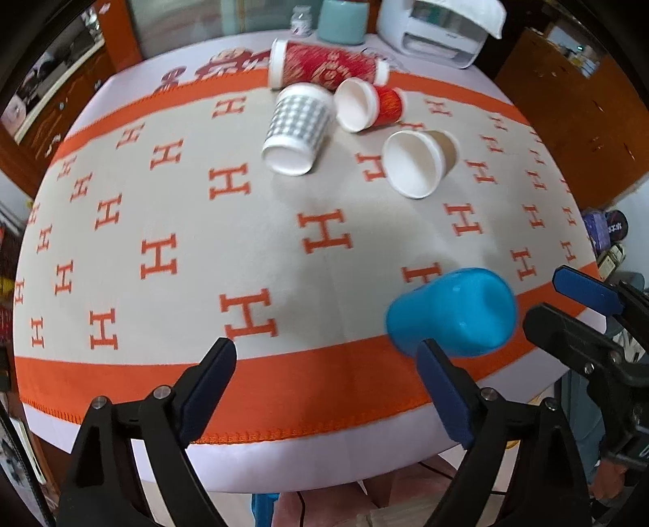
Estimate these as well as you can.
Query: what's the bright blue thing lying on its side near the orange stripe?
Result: a blue cup
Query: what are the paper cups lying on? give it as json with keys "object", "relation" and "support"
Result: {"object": "paper cups", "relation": "on", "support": "tablecloth"}
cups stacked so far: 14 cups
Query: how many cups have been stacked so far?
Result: 14 cups
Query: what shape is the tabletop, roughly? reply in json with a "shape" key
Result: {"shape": "round"}
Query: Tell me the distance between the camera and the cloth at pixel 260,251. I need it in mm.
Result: About 226 mm
